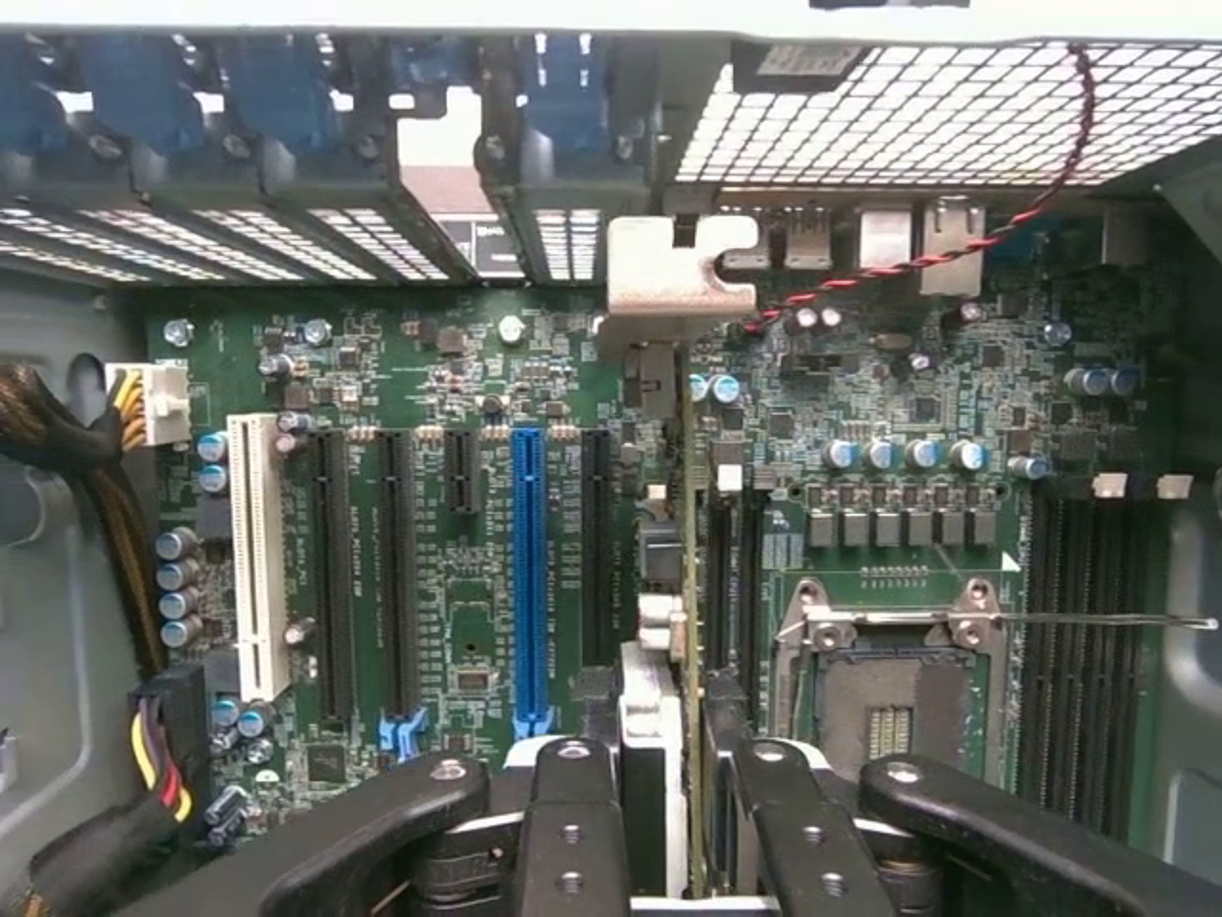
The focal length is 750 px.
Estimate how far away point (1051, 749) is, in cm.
24.5
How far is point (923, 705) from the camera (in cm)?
24.1
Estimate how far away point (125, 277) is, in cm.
20.5
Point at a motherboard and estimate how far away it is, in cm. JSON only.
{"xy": [422, 501], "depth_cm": 23.3}
